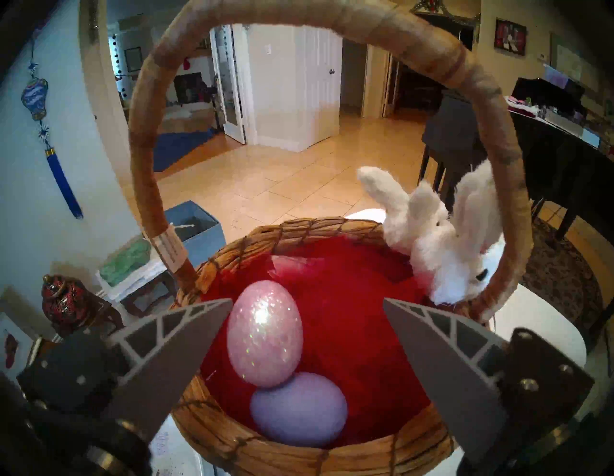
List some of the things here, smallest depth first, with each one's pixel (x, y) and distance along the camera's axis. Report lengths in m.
1. wicker basket: [424, 441], 0.098 m
2. purple egg: [308, 410], 0.109 m
3. pink glitter egg: [265, 338], 0.117 m
4. white plush bunny: [454, 258], 0.142 m
5. blue fabric box: [201, 240], 1.170 m
6. blue rug: [169, 148], 3.256 m
7. framed picture: [133, 56], 4.035 m

